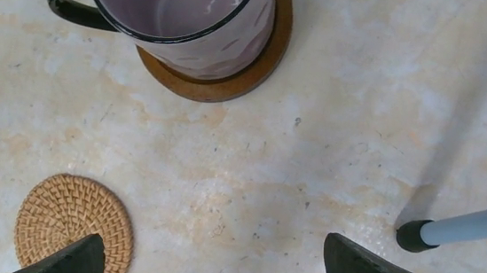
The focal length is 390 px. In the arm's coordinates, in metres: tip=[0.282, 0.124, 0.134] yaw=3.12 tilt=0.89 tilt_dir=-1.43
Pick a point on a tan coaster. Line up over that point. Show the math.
Tan coaster: pixel (70, 209)
Going straight down, the gripper lands at: (249, 217)
Gap right in the picture ≈ -0.135 m
Gap up in the picture ≈ 0.003 m
Picture right, in the arm's axes = (cos(yaw), sin(yaw)) = (cos(3.12), sin(3.12)) = (-1.000, 0.022)
Picture up, in the arm's axes = (-sin(yaw), cos(yaw)) = (-0.022, -1.000)
Move = gap right × picture right + gap up × picture up = -0.135 × (-1.000, 0.022) + 0.003 × (-0.022, -1.000) = (0.135, -0.006) m
New position = tip + move = (0.282, 0.124) + (0.135, -0.006) = (0.417, 0.118) m
Length of the move = √(0.135² + (-0.006)²) = 0.135 m
Lined up before the move (within 0.02 m)? 0.135 ≥ 0.02, so no
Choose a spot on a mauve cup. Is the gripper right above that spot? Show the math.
Mauve cup: pixel (196, 16)
Going straight down, the gripper lands at: (249, 217)
Gap right in the picture ≈ -0.035 m
Gap up in the picture ≈ 0.136 m
Picture right, in the arm's axes = (cos(yaw), sin(yaw)) = (cos(3.12), sin(3.12)) = (-1.000, 0.022)
Picture up, in the arm's axes = (-sin(yaw), cos(yaw)) = (-0.022, -1.000)
Move = gap right × picture right + gap up × picture up = -0.035 × (-1.000, 0.022) + 0.136 × (-0.022, -1.000) = (0.032, -0.137) m
New position = tip + move = (0.282, 0.124) + (0.032, -0.137) = (0.314, -0.013) m
Length of the move = √(0.032² + (-0.137)²) = 0.141 m
Lined up (within 0.02 m)? 0.141 ≥ 0.02, so no
